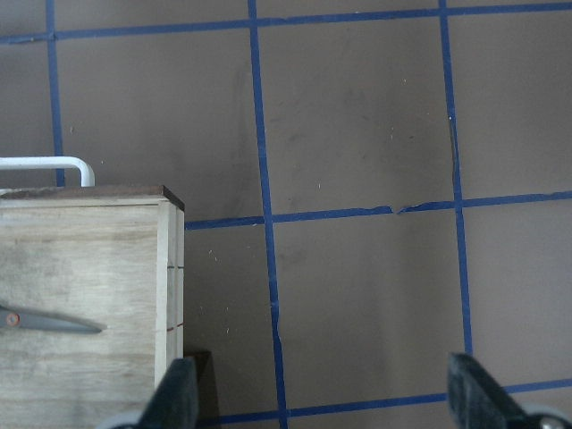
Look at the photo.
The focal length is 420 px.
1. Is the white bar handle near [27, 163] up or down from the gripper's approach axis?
Up.
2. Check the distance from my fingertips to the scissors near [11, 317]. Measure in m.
0.344 m.
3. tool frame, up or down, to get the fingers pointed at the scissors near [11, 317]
Down.
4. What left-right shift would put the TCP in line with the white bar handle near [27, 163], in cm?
Left 24.9 cm.
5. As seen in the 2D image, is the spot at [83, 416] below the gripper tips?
Yes.
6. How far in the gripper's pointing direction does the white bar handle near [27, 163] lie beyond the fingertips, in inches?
8.7 in.
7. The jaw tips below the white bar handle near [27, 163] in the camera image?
Yes.
